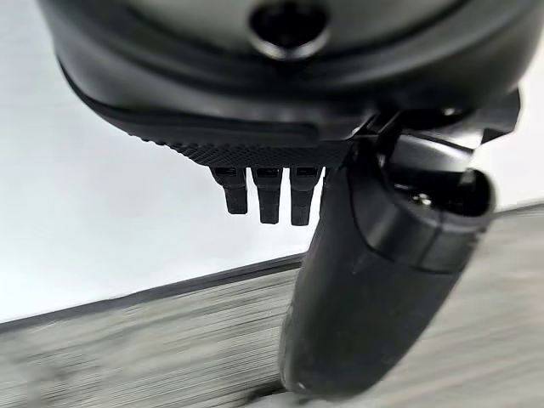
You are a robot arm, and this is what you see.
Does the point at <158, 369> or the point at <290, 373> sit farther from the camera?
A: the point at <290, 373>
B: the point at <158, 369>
B: the point at <158, 369>
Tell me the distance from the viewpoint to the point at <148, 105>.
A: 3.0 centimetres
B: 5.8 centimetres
B: 5.8 centimetres
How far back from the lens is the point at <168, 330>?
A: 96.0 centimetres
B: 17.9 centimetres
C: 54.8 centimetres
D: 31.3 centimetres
C: 54.8 centimetres
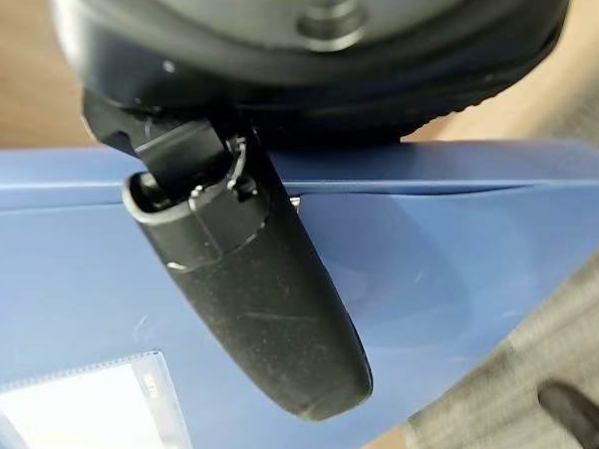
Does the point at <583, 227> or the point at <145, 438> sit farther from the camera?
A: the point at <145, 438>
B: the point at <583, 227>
A: the point at <145, 438>
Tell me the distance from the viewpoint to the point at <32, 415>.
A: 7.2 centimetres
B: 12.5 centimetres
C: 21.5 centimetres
B: 12.5 centimetres
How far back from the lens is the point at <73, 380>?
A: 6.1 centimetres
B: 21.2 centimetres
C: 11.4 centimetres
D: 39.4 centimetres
C: 11.4 centimetres
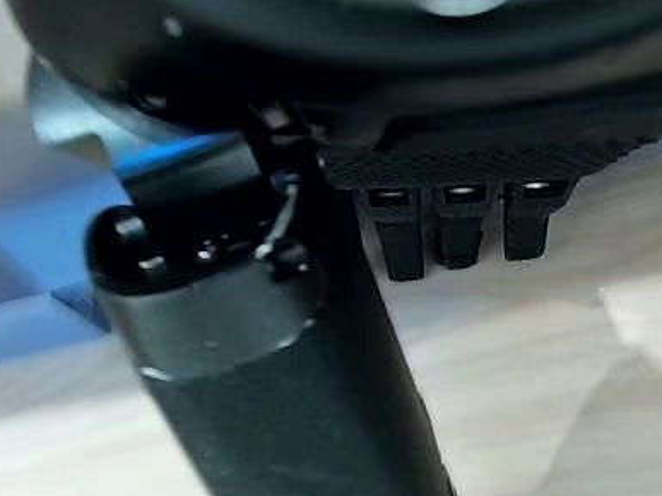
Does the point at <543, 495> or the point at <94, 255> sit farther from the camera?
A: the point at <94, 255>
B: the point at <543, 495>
B: the point at <543, 495>
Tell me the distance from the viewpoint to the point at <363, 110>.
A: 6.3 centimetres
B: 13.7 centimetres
A: 6.3 centimetres
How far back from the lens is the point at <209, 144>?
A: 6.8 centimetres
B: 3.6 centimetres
A: 6.8 centimetres
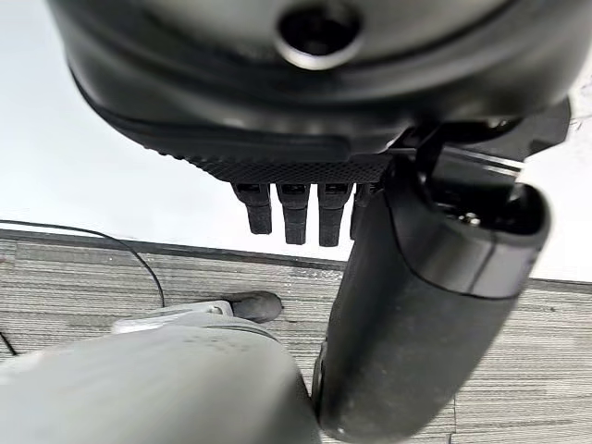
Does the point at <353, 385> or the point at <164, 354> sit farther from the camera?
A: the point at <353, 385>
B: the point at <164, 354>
B: the point at <164, 354>
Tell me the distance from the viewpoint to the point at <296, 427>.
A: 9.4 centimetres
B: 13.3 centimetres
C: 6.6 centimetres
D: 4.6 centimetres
A: 9.4 centimetres
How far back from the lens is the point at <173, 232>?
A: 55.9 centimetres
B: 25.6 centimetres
A: 55.9 centimetres
